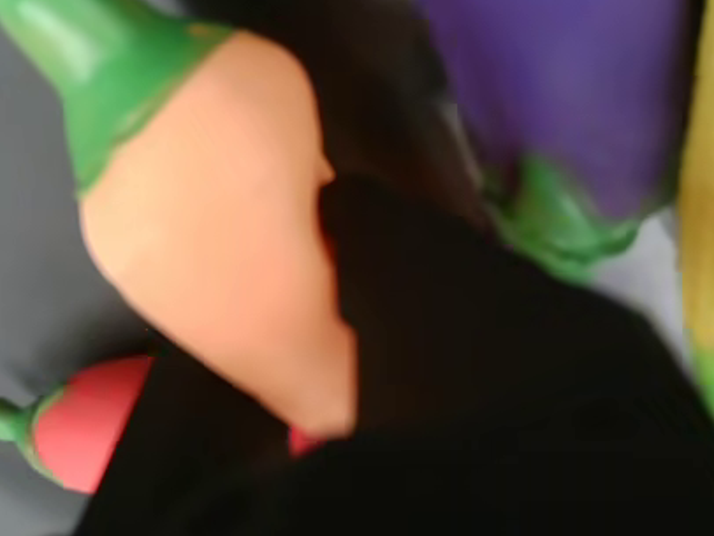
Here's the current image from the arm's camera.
Which is more close to camera, the point at (13, 494) or the point at (43, 229)?
=> the point at (43, 229)
Which one is less deep in the scene, the point at (20, 343) or the point at (85, 429)?
=> the point at (85, 429)
Give me the direct distance from the point at (13, 494) to the point at (85, 429).
=> 5.2 inches
How far is the point at (41, 287) from me, looking through this camera?
=> 7.4 inches
